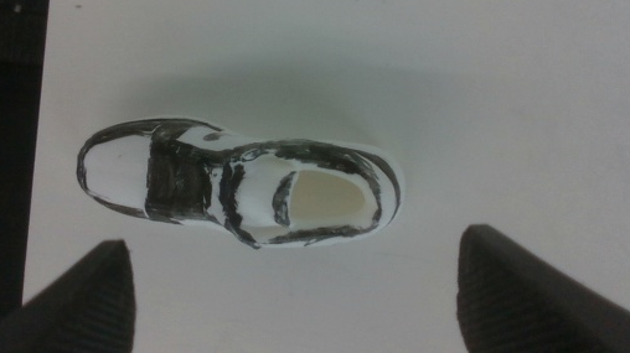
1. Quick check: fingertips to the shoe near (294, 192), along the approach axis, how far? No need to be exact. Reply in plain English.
The approach-axis offset between the TCP and the shoe near (294, 192) is 12 cm.
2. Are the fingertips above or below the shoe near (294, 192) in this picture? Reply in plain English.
In the picture, the fingertips are below the shoe near (294, 192).
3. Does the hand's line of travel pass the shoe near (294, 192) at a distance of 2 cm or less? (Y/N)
N
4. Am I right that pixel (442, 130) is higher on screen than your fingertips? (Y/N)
Y.
